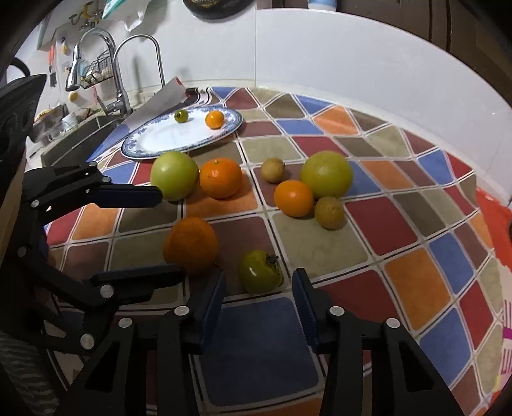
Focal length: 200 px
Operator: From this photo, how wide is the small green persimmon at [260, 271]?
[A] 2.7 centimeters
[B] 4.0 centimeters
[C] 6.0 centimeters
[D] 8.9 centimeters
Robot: [A]
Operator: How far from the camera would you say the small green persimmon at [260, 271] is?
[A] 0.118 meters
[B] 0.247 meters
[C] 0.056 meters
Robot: [A]
